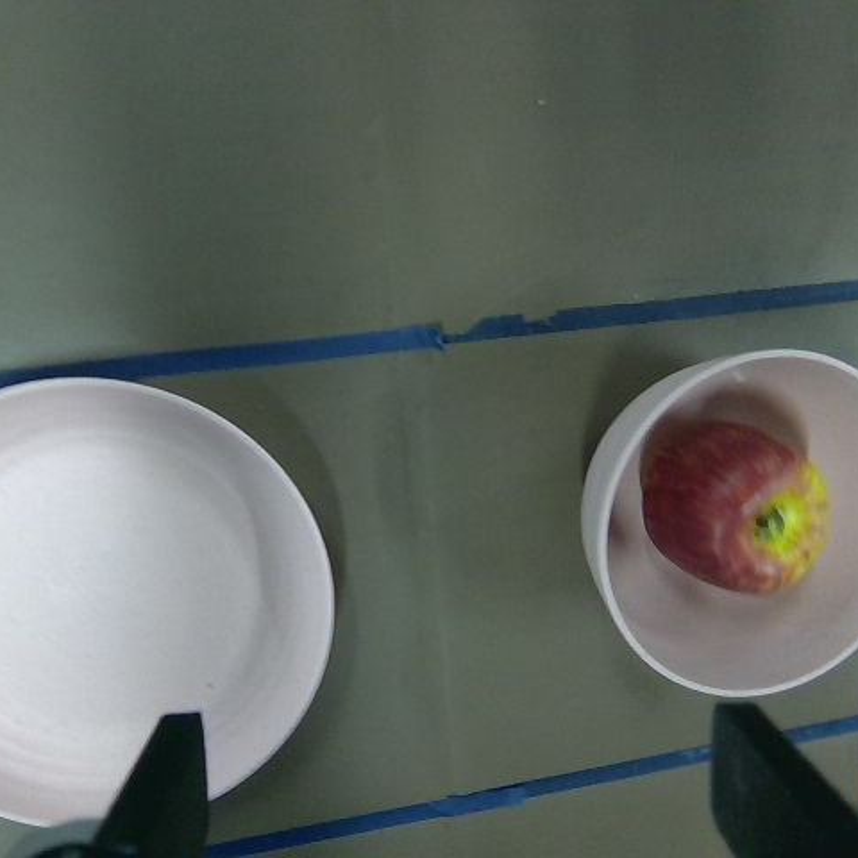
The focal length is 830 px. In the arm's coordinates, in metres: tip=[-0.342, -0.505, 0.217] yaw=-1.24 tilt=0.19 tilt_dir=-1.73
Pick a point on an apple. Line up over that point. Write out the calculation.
Apple: at (733, 504)
Going straight down, the gripper lands at: (333, 467)
Error right in the picture ≈ 0.161 m
Error up in the picture ≈ -0.011 m
Picture right, in the arm's axes = (cos(yaw), sin(yaw)) = (cos(-1.24), sin(-1.24)) = (0.325, -0.946)
Picture up, in the arm's axes = (-sin(yaw), cos(yaw)) = (0.946, 0.325)
Move = error right × picture right + error up × picture up = 0.161 × (0.325, -0.946) + (-0.011) × (0.946, 0.325) = (0.042, -0.156) m
Goal = tip + move = (-0.342, -0.505) + (0.042, -0.156) = (-0.300, -0.661) m
Length of the move = √(0.042² + (-0.156)²) = 0.162 m
Lined up to begin with (within 0.02 m)? 0.162 ≥ 0.02, so no
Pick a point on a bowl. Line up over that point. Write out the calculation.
Bowl: at (717, 642)
Going straight down, the gripper lands at: (333, 467)
Error right in the picture ≈ 0.171 m
Error up in the picture ≈ -0.083 m
Picture right, in the arm's axes = (cos(yaw), sin(yaw)) = (cos(-1.24), sin(-1.24)) = (0.325, -0.946)
Picture up, in the arm's axes = (-sin(yaw), cos(yaw)) = (0.946, 0.325)
Move = error right × picture right + error up × picture up = 0.171 × (0.325, -0.946) + (-0.083) × (0.946, 0.325) = (-0.023, -0.189) m
Goal = tip + move = (-0.342, -0.505) + (-0.023, -0.189) = (-0.365, -0.694) m
Length of the move = √((-0.023)² + (-0.189)²) = 0.190 m
Lined up to begin with (within 0.02 m)? 0.190 ≥ 0.02, so no
